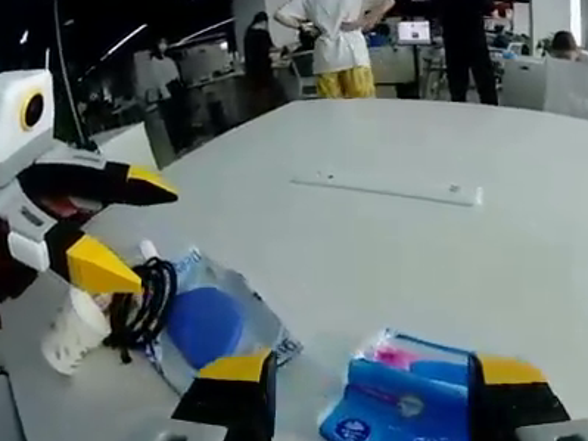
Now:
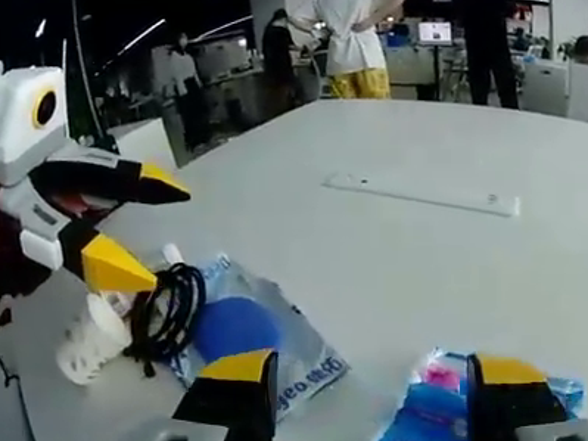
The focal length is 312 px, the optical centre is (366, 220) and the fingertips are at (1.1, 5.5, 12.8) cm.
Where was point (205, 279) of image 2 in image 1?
[177, 272]
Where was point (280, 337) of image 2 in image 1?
[242, 322]
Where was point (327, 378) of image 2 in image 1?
[282, 358]
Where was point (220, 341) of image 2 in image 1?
[189, 328]
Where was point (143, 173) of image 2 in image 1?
[130, 174]
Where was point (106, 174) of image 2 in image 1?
[94, 176]
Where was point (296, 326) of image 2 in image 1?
[257, 312]
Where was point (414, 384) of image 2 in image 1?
[356, 359]
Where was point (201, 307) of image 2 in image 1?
[172, 297]
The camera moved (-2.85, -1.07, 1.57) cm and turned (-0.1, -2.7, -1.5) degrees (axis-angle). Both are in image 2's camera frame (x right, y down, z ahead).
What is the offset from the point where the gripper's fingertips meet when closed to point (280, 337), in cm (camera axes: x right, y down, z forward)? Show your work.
Match in image 1: (242, 322)
Lens distortion: too large to triangulate
Depth by eye ≈ 24.6 cm
Right of the camera ≈ -7.4 cm
Down from the camera ≈ 10.0 cm
Offset = (right, down, depth) - fingertips = (-7.4, 10.0, 24.6) - (1.1, 5.5, 12.8) = (-8.5, 4.5, 11.8) cm
Between the fingers? no
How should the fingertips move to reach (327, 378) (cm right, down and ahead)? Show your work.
Match in image 1: (282, 358)
Lens distortion: too large to triangulate
Depth by eye ≈ 20.2 cm
Right of the camera ≈ -2.8 cm
Down from the camera ≈ 11.4 cm
Offset = (right, down, depth) - fingertips = (-2.8, 11.4, 20.2) - (1.1, 5.5, 12.8) = (-3.9, 5.9, 7.4) cm
Between the fingers? no
